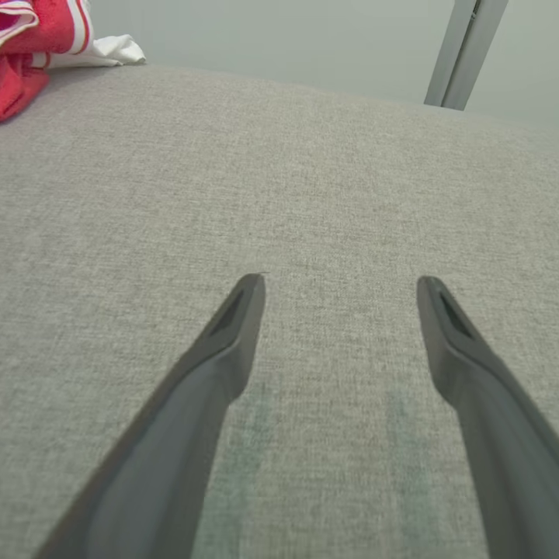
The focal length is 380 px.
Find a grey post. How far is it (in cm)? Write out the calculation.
Location: (465, 50)
Endpoints: (441, 44), (485, 58)
Size in the image = √((485 - 441)² + (58 - 44)²) = 46 px
Actual size ≈ 7.7 cm
Distance from the camera = focal length · actual size / size in the image = 380 · 7.7 / 46 = 63.6 cm
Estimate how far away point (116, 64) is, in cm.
32.7
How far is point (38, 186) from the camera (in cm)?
18.7
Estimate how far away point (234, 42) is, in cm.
59.2
